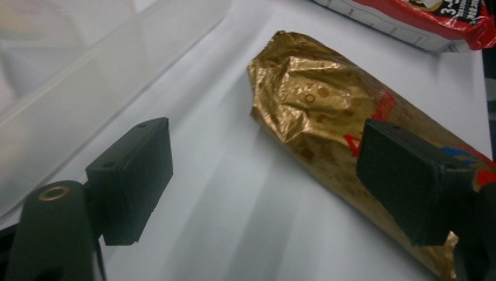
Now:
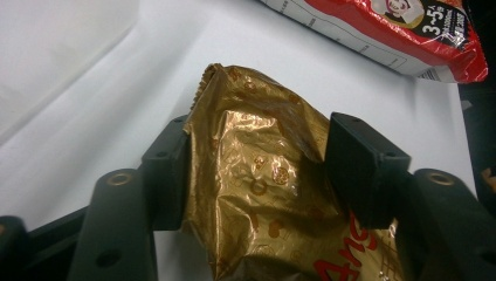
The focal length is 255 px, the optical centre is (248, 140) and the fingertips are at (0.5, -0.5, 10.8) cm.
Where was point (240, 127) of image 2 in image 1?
[297, 65]
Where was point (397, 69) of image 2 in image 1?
[422, 46]
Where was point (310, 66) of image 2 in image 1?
[348, 43]
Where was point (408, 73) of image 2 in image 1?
[432, 49]
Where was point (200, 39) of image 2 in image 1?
[268, 24]
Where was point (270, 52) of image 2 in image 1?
[318, 33]
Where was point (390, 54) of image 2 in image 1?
[415, 33]
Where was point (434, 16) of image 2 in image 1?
[451, 2]
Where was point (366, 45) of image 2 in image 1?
[395, 27]
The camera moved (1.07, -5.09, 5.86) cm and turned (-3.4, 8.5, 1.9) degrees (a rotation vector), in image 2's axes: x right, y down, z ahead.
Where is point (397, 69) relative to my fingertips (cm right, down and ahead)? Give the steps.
Same point in image 1: (422, 46)
Lens distortion: small
Corrected for the turn = (422, 46) rotated by (3.4, -8.5, -1.9) degrees = (371, 32)
Disparity in y = 32 - 69 = -37 px
Pixels from centre = 32 - 140 = -108 px
Depth = (focal length × move down - pixels from centre × move ahead) / disparity = (255 × (-5.09) - (-108) × 5.86) / (-37) = (-1297.95 - (-632.88)) / (-37) = -665.07 / (-37) = 18.0 cm
Right of the camera = (x - centre x) × depth / focal length = (397 - 248) × 18.0 / 255 = 10.5 cm
Down from the camera = (y - centre y) × depth / focal length = (69 - 140) × 18.0 / 255 = -5.0 cm
From the fingertips = (right, down, depth) - fingertips = (10.5, -5.0, 18.0) - (0.5, -0.5, 10.8) = (10.0, -4.5, 7.2) cm
Between the fingers? no
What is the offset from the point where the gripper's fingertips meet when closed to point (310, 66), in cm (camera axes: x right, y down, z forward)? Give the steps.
Same point in image 1: (348, 43)
Lens distortion: small
Corrected for the turn = (348, 43) rotated by (3.4, -8.5, -1.9) degrees = (305, 27)
Disparity in y = 27 - 66 = -39 px
Pixels from centre = 27 - 140 = -113 px
Depth = (focal length × move down - pixels from centre × move ahead) / disparity = (255 × (-5.09) - (-113) × 5.86) / (-39) = (-1297.95 - (-662.18)) / (-39) = -635.77 / (-39) = 16.3 cm
Right of the camera = (x - centre x) × depth / focal length = (310 - 248) × 16.3 / 255 = 4.0 cm
Down from the camera = (y - centre y) × depth / focal length = (66 - 140) × 16.3 / 255 = -4.7 cm
From the fingertips = (right, down, depth) - fingertips = (4.0, -4.7, 16.3) - (0.5, -0.5, 10.8) = (3.5, -4.2, 5.5) cm
Between the fingers? no
